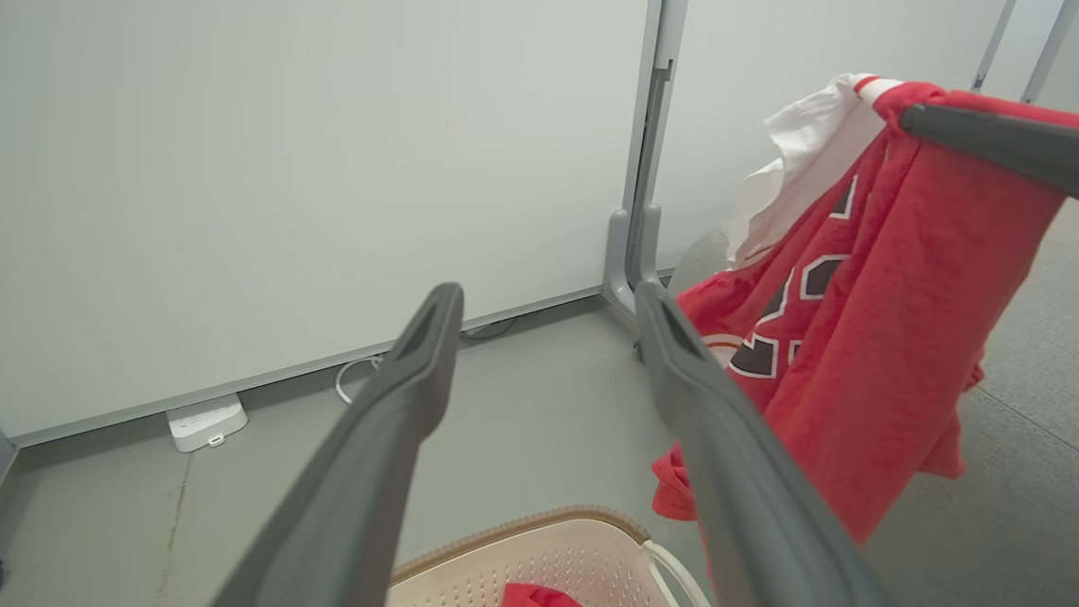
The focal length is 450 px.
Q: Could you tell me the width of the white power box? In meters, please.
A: around 0.067 metres
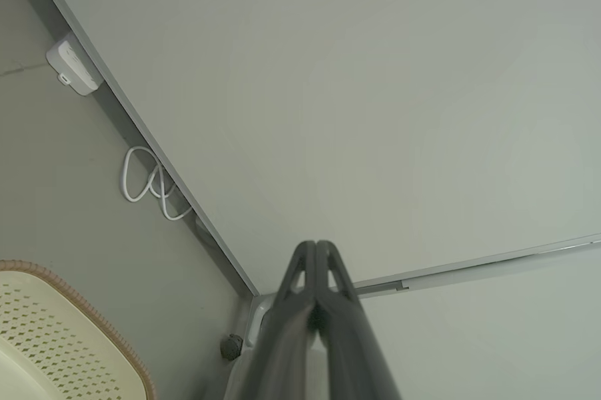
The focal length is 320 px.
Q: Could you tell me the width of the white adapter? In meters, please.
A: around 0.069 metres
